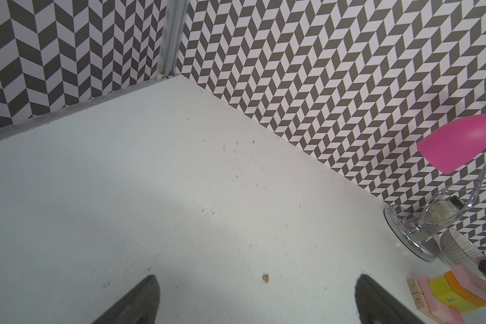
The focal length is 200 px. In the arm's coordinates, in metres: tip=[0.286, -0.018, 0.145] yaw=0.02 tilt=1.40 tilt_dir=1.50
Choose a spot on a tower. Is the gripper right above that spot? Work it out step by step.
Tower: pixel (450, 297)
Going straight down, the gripper lands: below the picture
Gap right in the picture: about 0.412 m
Gap up in the picture: about 0.096 m
Picture right, in the arm's axes = (cos(yaw), sin(yaw)) = (cos(0.02), sin(0.02)) = (1.000, 0.020)
Picture up, in the arm's axes = (-sin(yaw), cos(yaw)) = (-0.020, 1.000)
Move = gap right * picture right + gap up * picture up = 0.412 * (1.000, 0.020) + 0.096 * (-0.020, 1.000) = (0.410, 0.104) m
New position = tip + move = (0.286, -0.018) + (0.410, 0.104) = (0.696, 0.086) m
Length of the move = sqrt(0.410^2 + 0.104^2) = 0.423 m
Lined up (within 0.02 m)? 0.423 >= 0.02, so no
